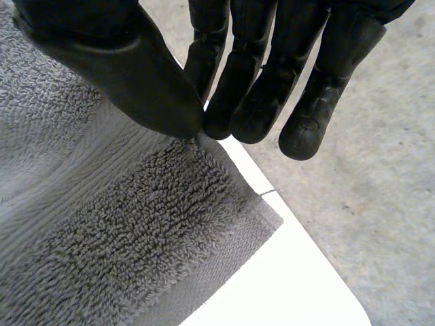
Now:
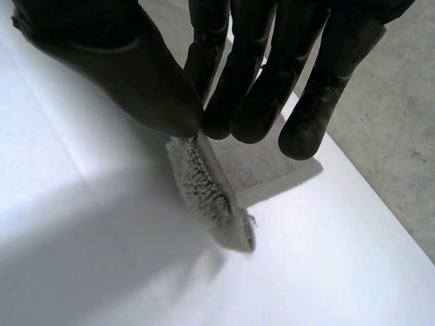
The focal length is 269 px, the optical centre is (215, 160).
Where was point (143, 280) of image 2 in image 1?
out of view
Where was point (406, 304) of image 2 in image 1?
out of view
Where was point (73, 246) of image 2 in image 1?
out of view
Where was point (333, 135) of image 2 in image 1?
[275, 185]
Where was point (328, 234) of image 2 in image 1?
[251, 300]
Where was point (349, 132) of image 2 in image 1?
[289, 183]
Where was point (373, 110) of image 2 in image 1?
[308, 164]
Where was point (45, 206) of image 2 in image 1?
out of view
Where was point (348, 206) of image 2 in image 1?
[279, 262]
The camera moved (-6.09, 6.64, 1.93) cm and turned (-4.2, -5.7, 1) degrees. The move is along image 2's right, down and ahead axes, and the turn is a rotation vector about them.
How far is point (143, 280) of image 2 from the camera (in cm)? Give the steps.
In image 1: out of view, so can't triangulate
Estimated depth ≈ 18.1 cm
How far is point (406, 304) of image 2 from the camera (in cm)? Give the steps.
In image 1: out of view, so can't triangulate
Estimated depth ≈ 37.8 cm
